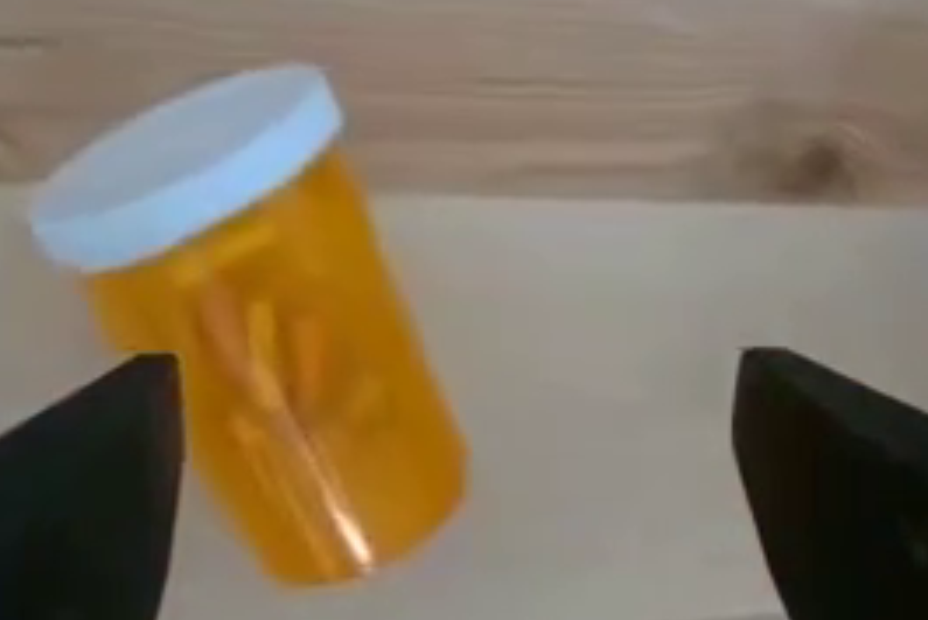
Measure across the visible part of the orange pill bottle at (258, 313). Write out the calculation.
True size ≈ 7.4 cm
Edges: (155, 106), (384, 564)
Size in the image = √((384 − 155)² + (564 − 106)²) = 512 px
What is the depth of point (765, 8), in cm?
20.4
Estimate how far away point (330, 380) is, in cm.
15.1
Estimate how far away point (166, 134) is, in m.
0.163
